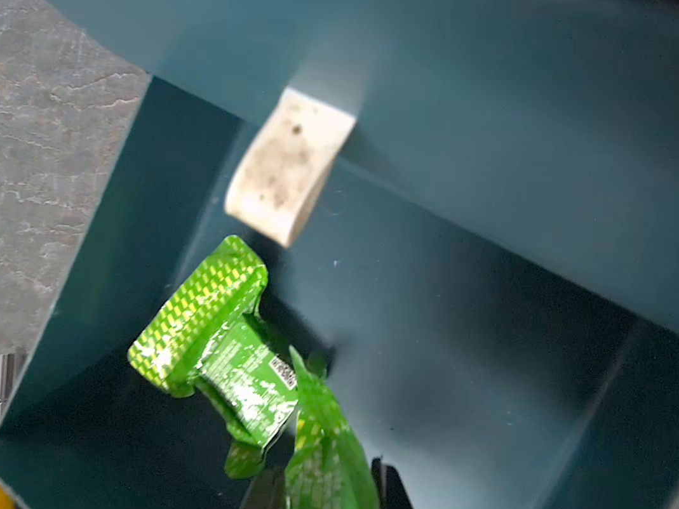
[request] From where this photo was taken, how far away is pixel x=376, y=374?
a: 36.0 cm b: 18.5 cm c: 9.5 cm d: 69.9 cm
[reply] b: 18.5 cm
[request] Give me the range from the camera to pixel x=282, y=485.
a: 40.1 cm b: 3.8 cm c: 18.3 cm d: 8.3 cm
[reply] d: 8.3 cm
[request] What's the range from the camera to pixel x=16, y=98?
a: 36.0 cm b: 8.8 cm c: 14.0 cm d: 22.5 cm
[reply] a: 36.0 cm
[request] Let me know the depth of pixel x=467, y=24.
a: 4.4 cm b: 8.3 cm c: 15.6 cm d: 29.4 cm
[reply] a: 4.4 cm
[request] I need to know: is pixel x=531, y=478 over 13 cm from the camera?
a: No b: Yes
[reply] b: Yes
